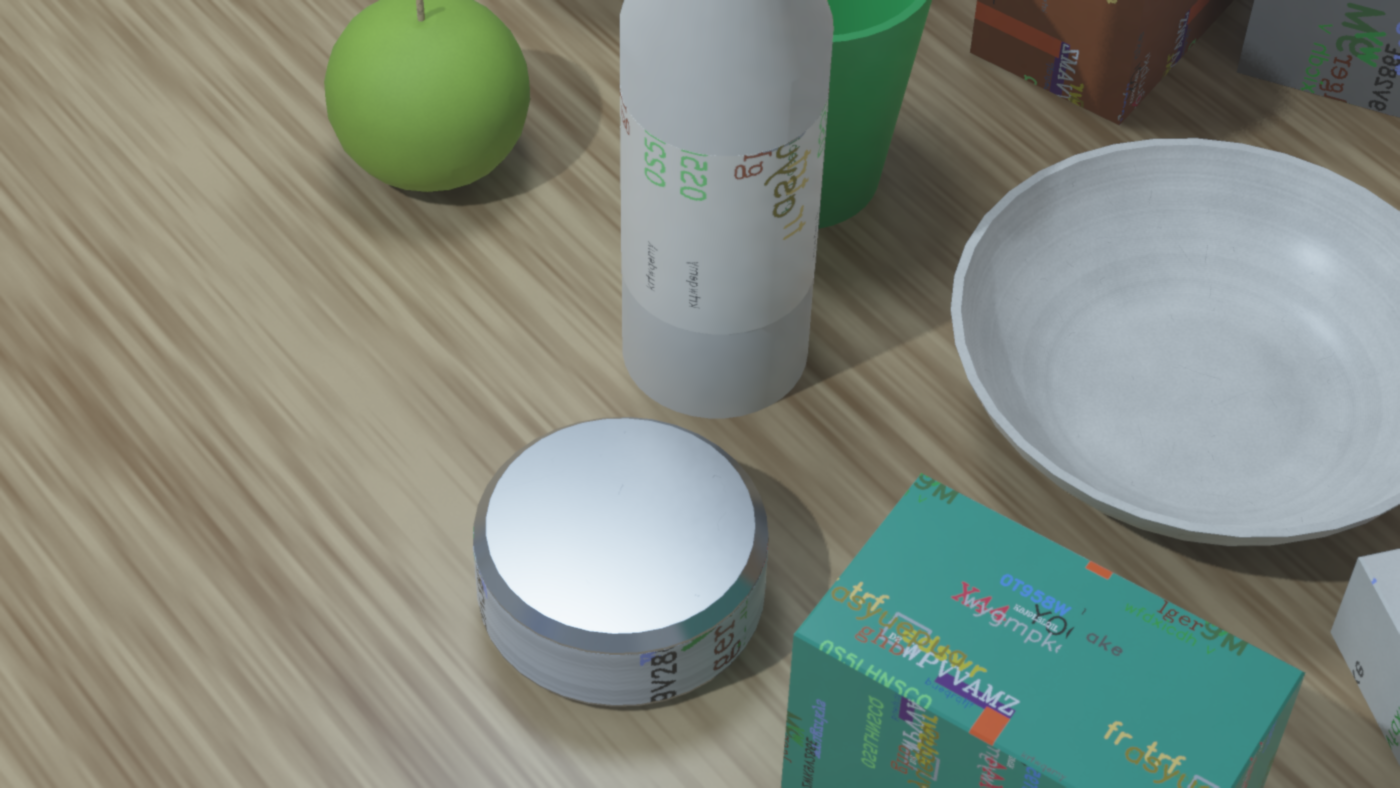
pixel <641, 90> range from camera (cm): 68.7
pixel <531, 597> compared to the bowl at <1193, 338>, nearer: pixel <531, 597>
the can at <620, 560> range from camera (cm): 69.9
